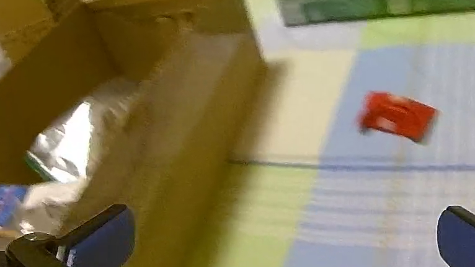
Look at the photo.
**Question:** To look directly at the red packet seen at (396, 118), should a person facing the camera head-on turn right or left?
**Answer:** left

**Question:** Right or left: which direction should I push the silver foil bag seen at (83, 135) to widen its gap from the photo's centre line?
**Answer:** left

